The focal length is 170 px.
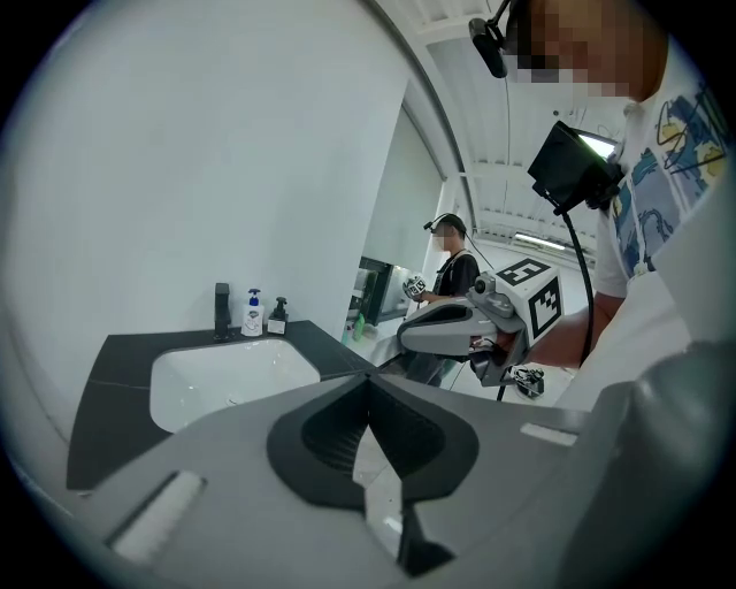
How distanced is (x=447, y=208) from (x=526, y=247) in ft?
9.862

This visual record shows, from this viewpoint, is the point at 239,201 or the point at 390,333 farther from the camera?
the point at 390,333

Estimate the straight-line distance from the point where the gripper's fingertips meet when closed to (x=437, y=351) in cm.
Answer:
9.1

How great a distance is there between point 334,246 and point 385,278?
1046mm

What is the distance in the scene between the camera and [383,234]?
1.482 meters

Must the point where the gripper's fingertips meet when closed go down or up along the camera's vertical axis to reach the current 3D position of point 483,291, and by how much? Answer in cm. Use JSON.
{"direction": "up", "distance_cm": 5.5}

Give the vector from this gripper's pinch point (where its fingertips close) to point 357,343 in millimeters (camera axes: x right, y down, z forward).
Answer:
(-107, 372, 1313)

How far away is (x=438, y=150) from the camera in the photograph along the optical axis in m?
1.652

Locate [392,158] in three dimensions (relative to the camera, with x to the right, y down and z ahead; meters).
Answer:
(0.203, -1.147, 1.253)

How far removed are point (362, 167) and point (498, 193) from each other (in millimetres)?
3136

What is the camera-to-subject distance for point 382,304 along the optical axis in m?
1.860

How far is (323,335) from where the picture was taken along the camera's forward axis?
711 mm

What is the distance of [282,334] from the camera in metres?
0.628

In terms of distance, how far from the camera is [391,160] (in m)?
1.255

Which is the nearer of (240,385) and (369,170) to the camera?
(240,385)

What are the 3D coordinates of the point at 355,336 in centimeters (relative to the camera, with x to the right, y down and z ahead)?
(-10.8, 36.6, 142.3)

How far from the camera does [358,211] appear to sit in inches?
34.55

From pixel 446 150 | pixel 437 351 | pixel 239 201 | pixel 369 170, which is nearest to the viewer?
pixel 437 351

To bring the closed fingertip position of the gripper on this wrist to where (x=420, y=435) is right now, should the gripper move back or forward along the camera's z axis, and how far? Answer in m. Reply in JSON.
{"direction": "back", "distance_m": 0.048}

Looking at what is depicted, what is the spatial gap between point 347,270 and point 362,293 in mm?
845

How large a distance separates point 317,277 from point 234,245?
395mm

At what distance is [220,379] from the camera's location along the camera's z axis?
42.4 cm

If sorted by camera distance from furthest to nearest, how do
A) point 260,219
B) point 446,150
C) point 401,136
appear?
point 446,150 → point 401,136 → point 260,219

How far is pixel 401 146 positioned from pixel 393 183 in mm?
384

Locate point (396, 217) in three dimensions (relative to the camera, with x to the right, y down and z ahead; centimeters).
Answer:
(25.7, -70.6, 155.0)

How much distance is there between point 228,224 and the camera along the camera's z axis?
44.9 centimetres

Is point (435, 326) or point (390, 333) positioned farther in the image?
point (390, 333)
